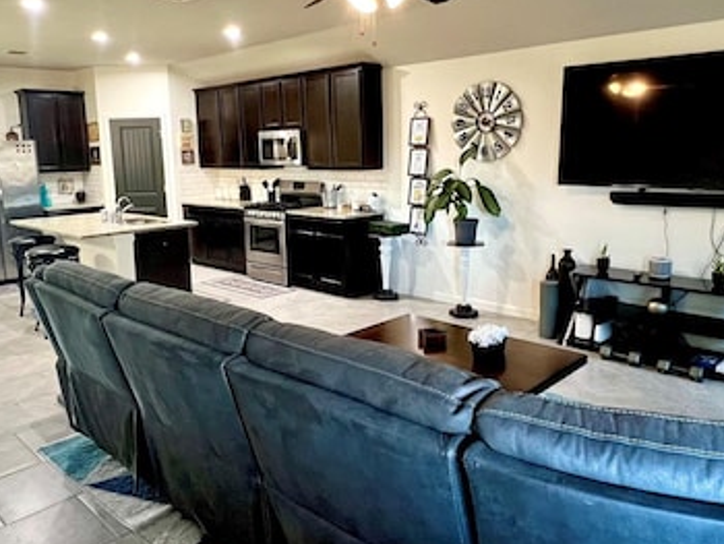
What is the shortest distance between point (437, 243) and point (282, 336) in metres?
4.36

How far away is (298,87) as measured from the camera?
640cm

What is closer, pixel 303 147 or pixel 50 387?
pixel 50 387

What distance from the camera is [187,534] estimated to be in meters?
2.35

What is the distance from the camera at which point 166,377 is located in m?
2.02

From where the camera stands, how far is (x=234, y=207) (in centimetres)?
724

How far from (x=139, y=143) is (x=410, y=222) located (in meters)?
3.98

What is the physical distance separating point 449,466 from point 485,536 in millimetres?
179

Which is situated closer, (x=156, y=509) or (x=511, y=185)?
(x=156, y=509)

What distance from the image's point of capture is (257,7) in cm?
452

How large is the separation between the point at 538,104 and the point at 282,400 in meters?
4.13

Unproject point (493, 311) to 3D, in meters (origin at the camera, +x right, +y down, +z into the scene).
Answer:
(1.21, 0.35, 5.56)

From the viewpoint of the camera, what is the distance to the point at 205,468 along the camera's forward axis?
2.14 meters

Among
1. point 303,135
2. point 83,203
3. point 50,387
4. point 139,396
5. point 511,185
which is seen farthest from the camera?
point 83,203

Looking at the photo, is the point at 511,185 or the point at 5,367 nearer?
the point at 5,367

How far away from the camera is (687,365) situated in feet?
13.4

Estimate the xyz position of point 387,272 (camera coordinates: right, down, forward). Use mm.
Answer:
(265, -14, 6319)

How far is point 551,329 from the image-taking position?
4793mm

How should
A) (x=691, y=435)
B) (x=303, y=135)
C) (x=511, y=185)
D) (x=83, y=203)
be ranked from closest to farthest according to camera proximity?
(x=691, y=435), (x=511, y=185), (x=303, y=135), (x=83, y=203)

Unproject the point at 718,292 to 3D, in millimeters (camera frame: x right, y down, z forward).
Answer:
(2355, 127, 3977)

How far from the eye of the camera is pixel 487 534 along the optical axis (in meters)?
1.31

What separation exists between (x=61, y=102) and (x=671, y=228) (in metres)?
7.08

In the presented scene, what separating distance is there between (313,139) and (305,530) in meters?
5.15
